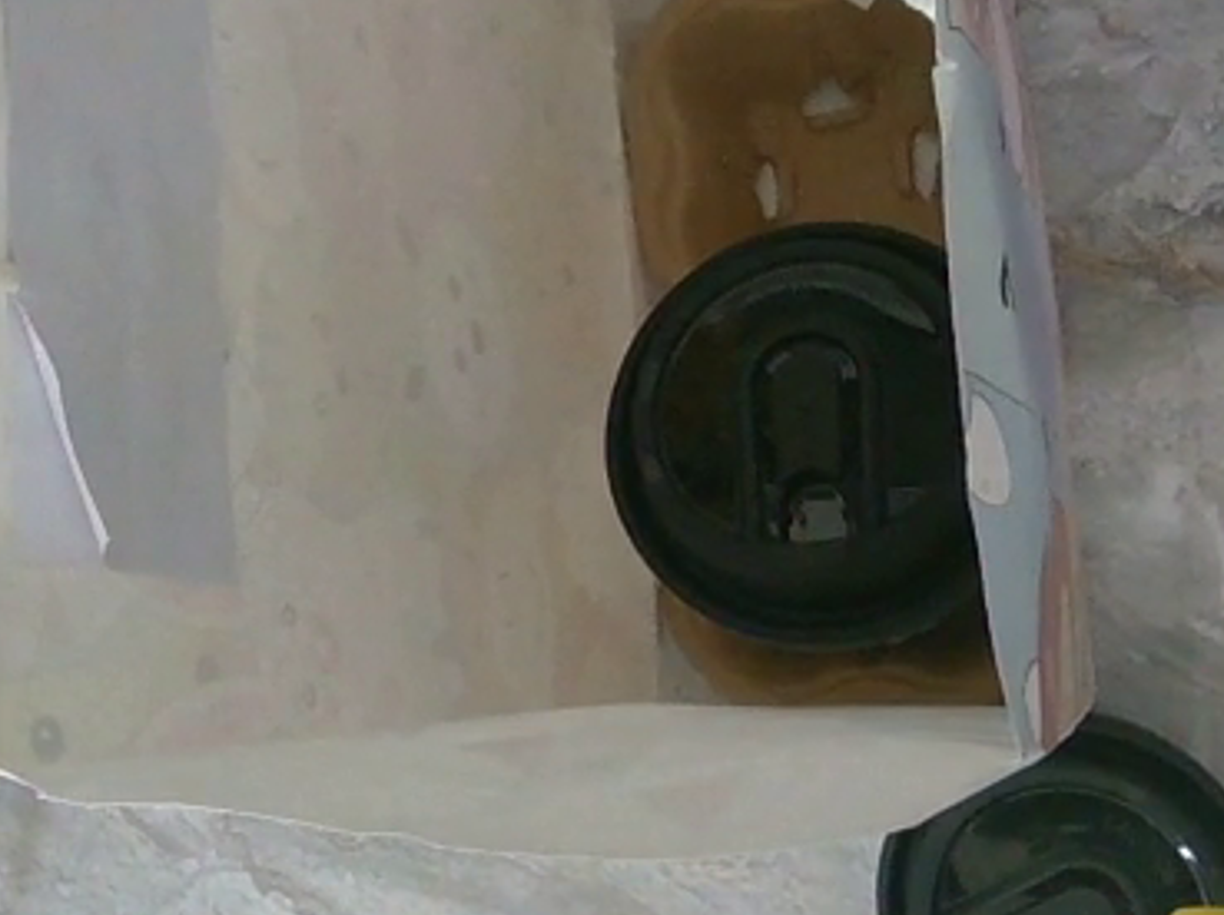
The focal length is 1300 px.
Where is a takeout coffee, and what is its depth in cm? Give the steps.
Location: (797, 439)
Endpoints: (762, 236), (807, 651)
Apparent span = √((807 − 762)² + (651 − 236)²) = 417 px
True span ≈ 8.4 cm
Depth = focal length × true span ÷ apparent span = 1300 × 8.4 ÷ 417 = 26.2 cm
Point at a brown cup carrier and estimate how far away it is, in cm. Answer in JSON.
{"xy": [774, 107], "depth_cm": 40.0}
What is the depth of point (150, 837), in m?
0.452
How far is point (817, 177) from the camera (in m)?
0.397
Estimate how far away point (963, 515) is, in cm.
23.9
